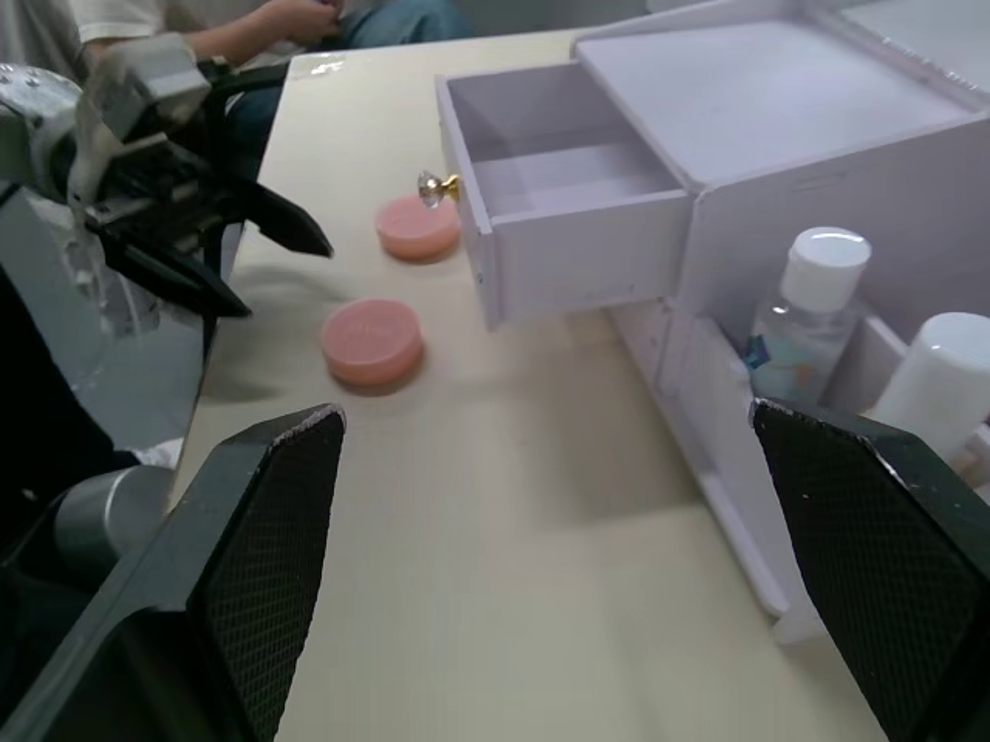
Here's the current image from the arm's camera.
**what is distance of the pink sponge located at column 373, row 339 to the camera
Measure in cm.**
approximately 34.9 cm

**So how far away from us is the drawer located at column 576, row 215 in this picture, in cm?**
approximately 23.7 cm

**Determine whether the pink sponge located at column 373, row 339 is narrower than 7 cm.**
yes

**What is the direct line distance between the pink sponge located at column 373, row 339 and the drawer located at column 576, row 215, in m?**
approximately 0.157 m

